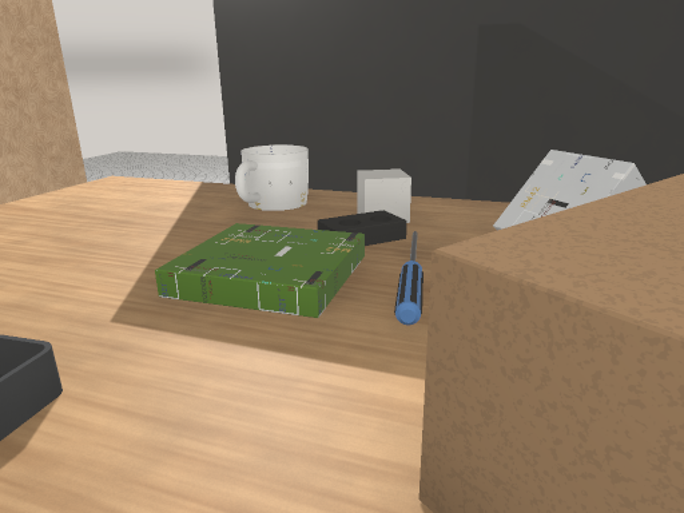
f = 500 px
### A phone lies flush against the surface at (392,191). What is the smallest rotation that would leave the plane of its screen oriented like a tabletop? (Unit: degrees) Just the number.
90

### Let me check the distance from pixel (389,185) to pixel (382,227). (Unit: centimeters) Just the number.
6.4

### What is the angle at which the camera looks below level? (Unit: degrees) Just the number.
20

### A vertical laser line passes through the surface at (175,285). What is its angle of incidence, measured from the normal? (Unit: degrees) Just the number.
90

